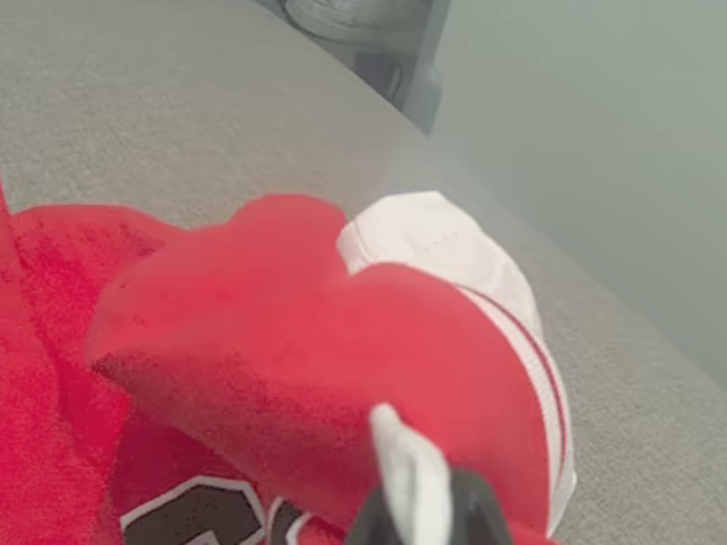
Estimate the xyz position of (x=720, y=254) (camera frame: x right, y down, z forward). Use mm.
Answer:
(268, -13, 647)

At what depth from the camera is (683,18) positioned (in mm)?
641

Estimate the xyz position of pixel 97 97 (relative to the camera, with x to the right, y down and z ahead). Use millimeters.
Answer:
(-121, -79, 416)

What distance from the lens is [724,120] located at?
62.8 centimetres

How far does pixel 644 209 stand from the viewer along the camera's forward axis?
0.696 metres

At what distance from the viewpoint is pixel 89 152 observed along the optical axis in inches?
14.87

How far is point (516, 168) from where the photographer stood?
31.33 inches

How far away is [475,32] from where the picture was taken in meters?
0.807

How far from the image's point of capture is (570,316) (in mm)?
385

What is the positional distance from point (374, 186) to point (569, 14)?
378 mm

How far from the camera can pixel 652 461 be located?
0.315 m

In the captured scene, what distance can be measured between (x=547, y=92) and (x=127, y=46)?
0.399 metres

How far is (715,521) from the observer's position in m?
0.298

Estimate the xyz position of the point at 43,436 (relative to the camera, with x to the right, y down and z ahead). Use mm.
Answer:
(-82, 43, 227)

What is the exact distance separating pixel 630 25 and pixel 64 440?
58.0 cm
